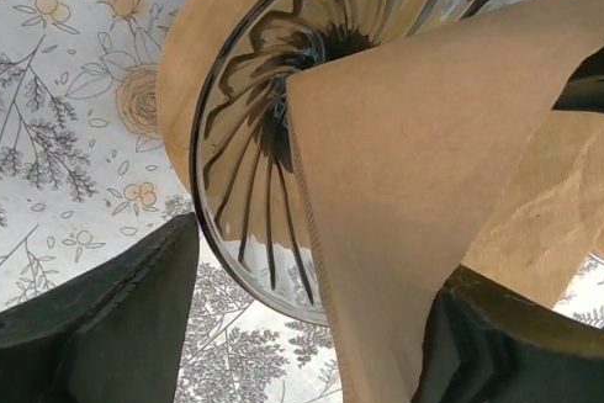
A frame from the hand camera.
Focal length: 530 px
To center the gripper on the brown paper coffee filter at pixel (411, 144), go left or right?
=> right
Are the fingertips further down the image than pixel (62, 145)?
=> yes
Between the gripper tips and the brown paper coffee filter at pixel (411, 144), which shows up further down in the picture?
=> the gripper tips
